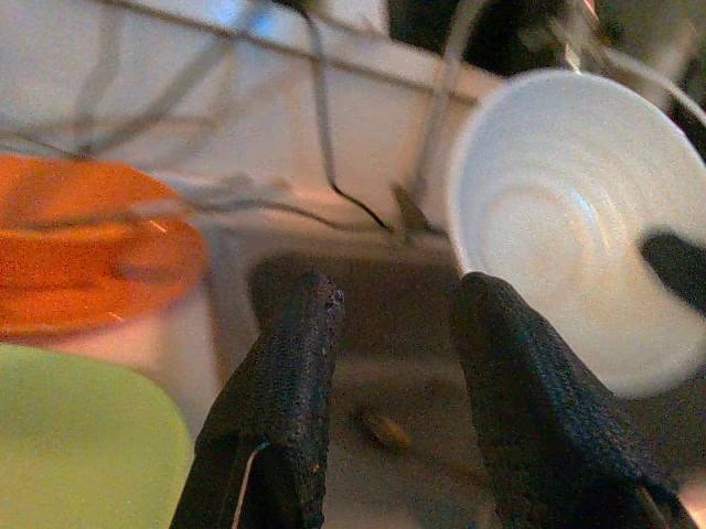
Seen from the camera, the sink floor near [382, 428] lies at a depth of 52.5 cm.
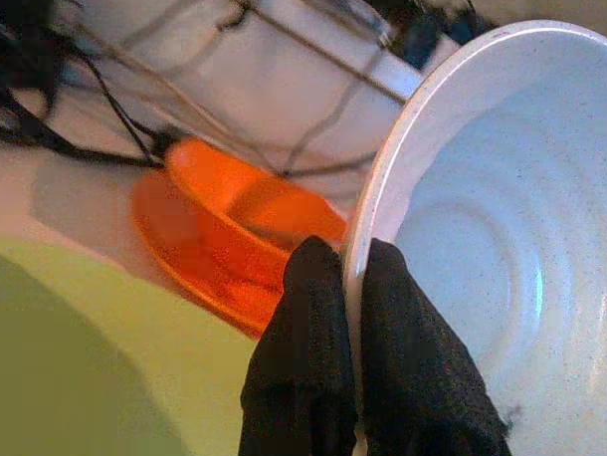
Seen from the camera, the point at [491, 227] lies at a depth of 14.7 cm.
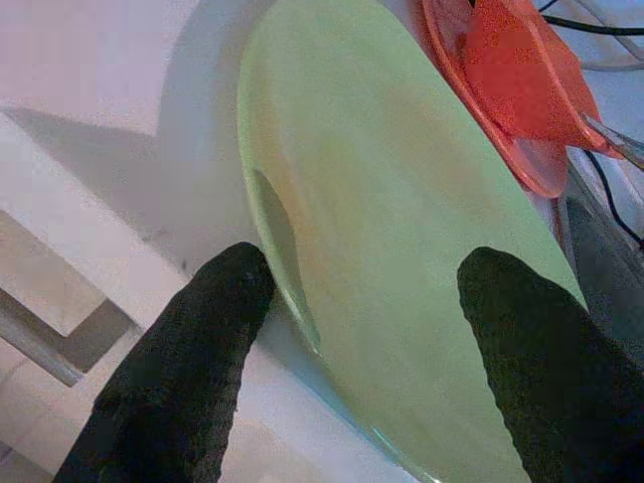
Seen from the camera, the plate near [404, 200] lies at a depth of 17.9 cm.
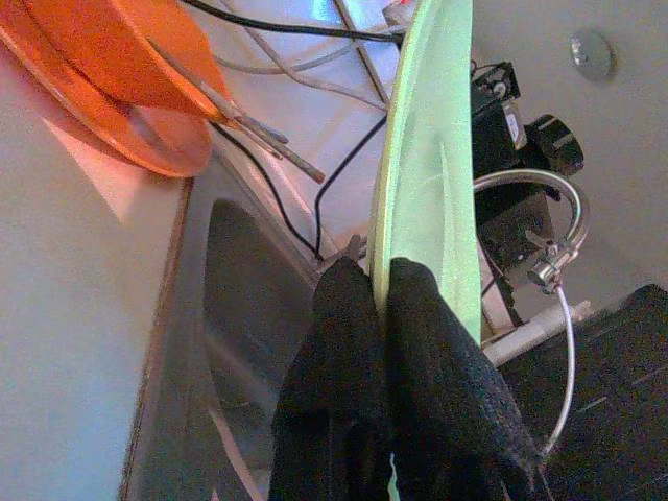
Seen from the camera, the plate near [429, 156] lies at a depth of 17.5 cm.
